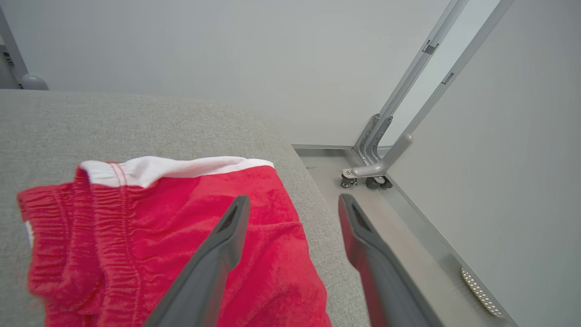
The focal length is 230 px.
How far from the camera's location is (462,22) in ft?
2.134

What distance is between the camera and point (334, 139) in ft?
2.868

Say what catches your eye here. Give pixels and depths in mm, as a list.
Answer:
- garment [113, 226]: 112 mm

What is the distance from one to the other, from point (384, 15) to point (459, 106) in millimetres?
314

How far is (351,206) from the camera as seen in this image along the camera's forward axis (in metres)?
0.094

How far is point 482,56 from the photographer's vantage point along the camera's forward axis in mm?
564

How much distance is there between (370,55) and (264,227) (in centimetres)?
69.0

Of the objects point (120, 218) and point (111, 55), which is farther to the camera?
point (111, 55)

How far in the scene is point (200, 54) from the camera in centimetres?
52.9

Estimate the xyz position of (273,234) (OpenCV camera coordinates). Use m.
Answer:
(-0.010, 0.042, 0.131)

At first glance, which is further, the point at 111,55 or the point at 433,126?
the point at 433,126

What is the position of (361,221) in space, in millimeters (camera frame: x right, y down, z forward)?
(28, 23, 87)

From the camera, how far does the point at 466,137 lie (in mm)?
598

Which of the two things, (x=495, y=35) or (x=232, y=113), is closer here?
(x=232, y=113)

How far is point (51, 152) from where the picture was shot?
0.176 meters

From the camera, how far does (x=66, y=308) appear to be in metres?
0.092

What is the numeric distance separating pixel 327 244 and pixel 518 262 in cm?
61.8

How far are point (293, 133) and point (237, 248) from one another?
0.717m
